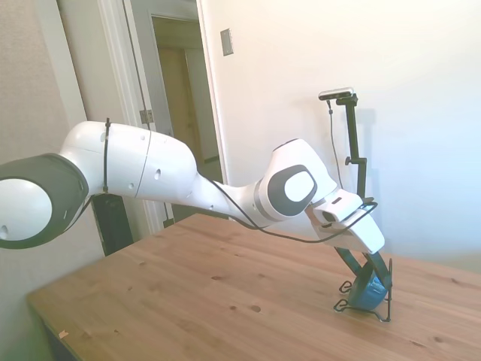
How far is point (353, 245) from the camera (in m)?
0.566
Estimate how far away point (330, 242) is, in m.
0.662
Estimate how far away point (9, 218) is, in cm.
31.2
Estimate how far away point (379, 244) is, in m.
0.520
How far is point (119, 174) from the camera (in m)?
0.410
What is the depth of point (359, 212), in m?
0.534
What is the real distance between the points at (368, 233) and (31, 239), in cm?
50.0
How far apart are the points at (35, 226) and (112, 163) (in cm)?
11.9
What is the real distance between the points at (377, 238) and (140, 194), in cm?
40.9
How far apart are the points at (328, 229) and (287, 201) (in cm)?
17.4
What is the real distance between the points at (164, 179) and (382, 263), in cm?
43.8
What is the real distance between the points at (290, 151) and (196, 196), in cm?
20.1
